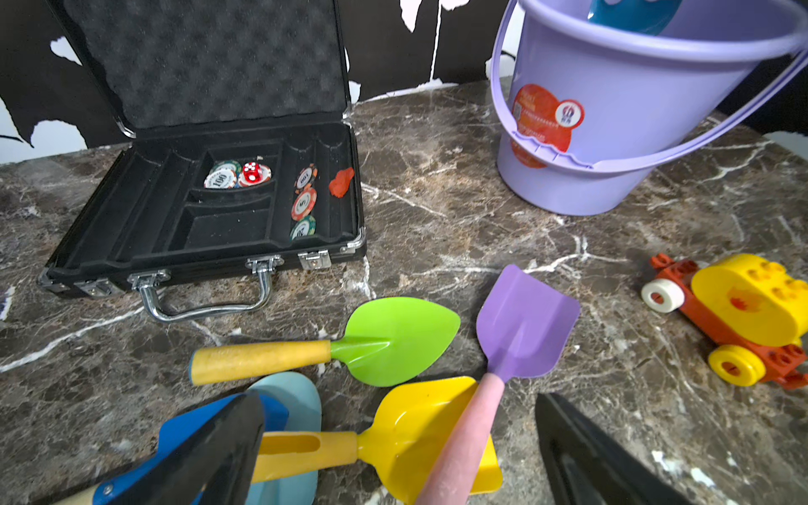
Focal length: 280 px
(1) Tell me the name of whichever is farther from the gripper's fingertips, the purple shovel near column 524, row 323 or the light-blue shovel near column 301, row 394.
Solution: the purple shovel
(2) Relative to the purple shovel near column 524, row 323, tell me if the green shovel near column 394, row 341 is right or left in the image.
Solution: left
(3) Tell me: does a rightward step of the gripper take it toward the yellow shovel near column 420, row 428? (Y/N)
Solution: Y
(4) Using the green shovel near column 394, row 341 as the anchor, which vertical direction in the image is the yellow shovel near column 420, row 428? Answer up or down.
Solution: down
